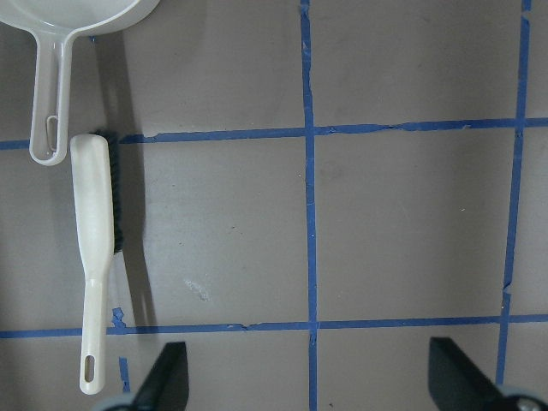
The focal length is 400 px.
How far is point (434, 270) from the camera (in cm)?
48.3
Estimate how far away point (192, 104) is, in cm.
45.2
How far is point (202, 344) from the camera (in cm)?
50.9
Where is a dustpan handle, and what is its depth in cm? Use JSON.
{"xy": [54, 55], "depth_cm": 38.9}
